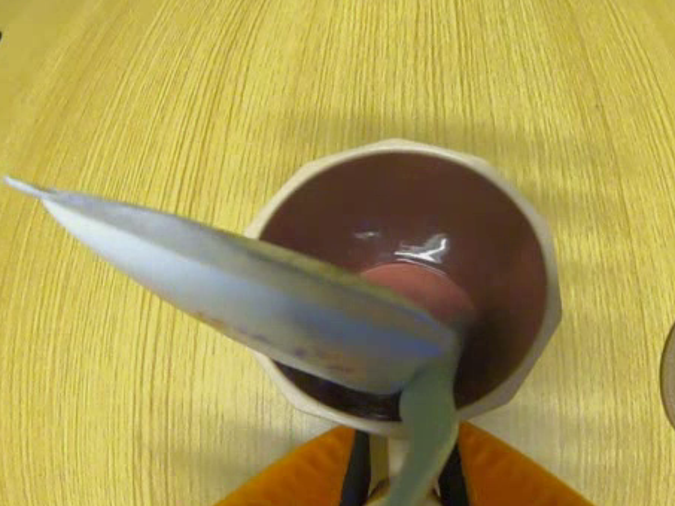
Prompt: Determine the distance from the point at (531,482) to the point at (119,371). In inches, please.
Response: 9.7

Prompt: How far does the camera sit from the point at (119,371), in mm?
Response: 264

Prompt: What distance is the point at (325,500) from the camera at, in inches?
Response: 3.7

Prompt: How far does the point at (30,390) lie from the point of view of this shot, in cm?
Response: 26.7

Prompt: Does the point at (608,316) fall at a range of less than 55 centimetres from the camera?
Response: yes

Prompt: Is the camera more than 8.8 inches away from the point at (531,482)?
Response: no

